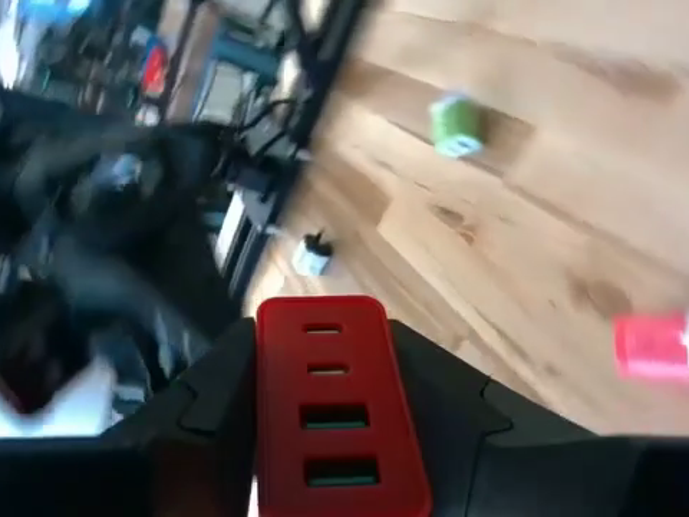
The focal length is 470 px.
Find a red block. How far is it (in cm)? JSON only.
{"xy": [319, 410], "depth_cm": 8.0}
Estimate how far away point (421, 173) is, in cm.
40.1
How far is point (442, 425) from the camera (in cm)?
7.3
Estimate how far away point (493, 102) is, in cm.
34.2
